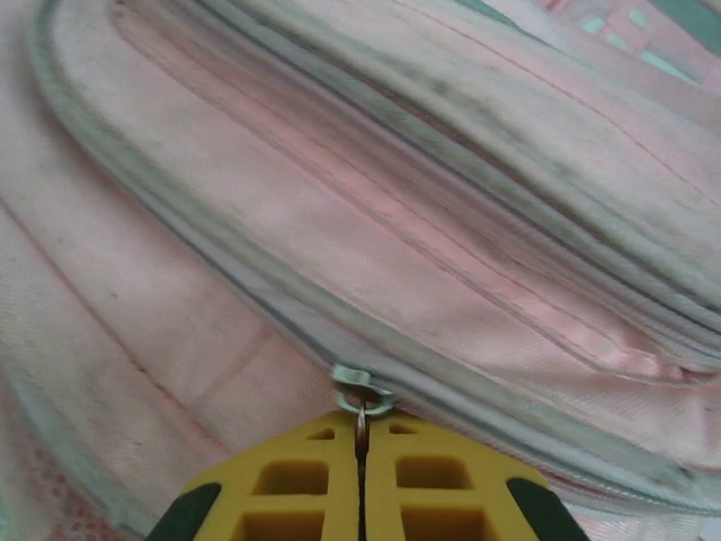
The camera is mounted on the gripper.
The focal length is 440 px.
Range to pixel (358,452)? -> About 7.3 cm.
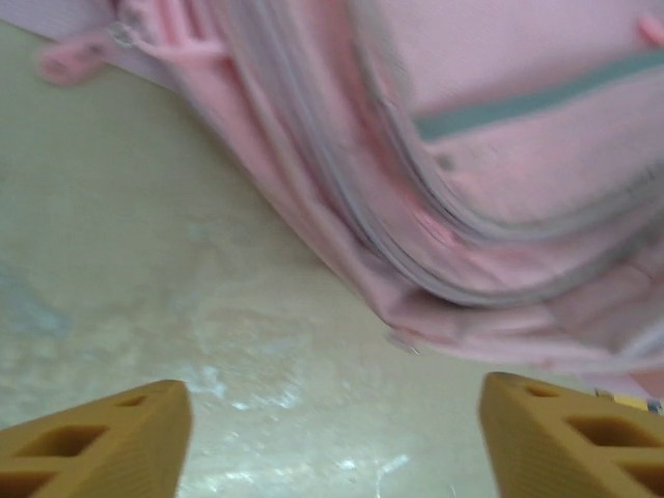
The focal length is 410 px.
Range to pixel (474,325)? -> About 15.3 cm.
